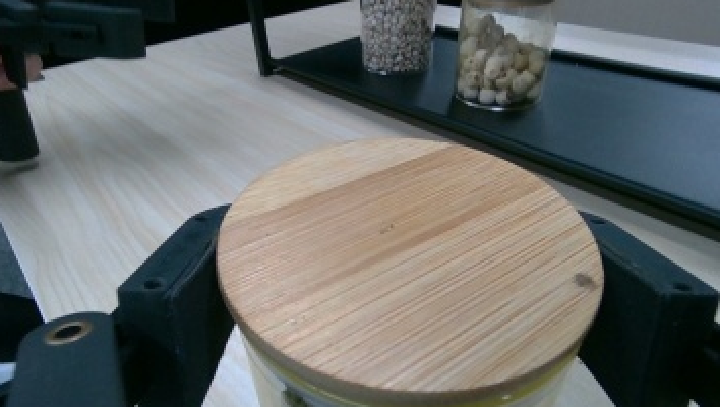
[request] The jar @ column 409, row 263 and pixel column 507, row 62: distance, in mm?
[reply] 291 mm
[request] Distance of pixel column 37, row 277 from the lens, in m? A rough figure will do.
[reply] 0.22 m
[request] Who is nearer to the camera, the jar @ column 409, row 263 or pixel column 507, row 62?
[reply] the jar @ column 409, row 263
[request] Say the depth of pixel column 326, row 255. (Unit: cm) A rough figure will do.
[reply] 7 cm
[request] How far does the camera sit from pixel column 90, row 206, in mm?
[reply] 276 mm
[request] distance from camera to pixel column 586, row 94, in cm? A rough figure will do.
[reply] 37 cm
